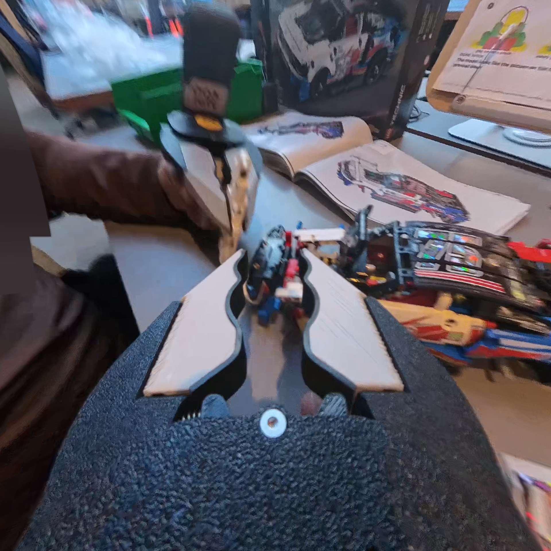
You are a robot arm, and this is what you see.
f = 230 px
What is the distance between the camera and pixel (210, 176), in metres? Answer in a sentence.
Pixel (210, 176) appears at a camera distance of 0.189 m.

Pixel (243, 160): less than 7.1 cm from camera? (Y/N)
N

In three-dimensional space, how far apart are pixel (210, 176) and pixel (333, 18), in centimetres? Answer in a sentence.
The distance of pixel (210, 176) from pixel (333, 18) is about 46.1 cm.

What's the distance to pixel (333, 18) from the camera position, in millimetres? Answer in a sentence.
Pixel (333, 18) lies at roughly 409 mm from the camera.

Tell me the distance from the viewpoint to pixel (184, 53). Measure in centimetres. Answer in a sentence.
From where the picture was taken, pixel (184, 53) is about 19.1 cm away.

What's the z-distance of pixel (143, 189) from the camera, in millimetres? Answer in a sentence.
The distance between the lens and pixel (143, 189) is 306 mm.

